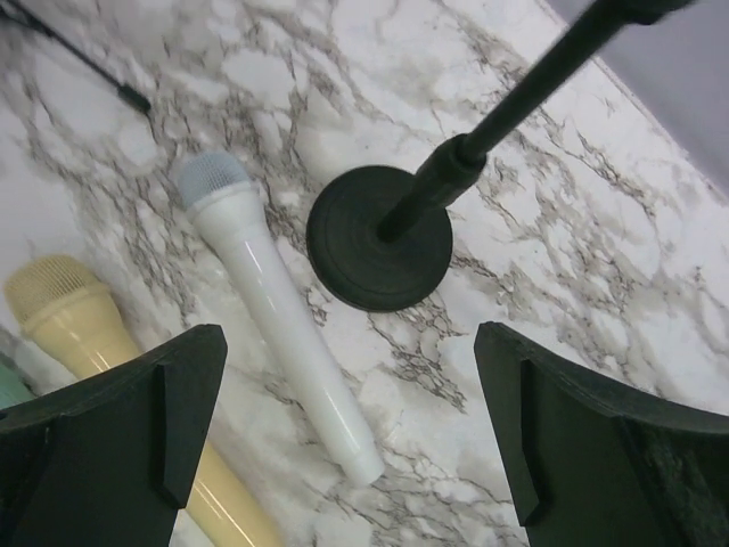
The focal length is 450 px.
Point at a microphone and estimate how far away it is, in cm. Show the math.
Pixel: (219, 194)
Edges: (198, 155), (363, 484)
Apparent span = sqrt((363 - 198)^2 + (484 - 155)^2) = 368 px
Actual span: about 23.1 cm
Depth = focal length * actual span / apparent span = 450 * 23.1 / 368 = 28.2 cm
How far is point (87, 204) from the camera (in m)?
0.29
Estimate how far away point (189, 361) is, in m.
0.12
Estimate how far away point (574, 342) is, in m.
0.36
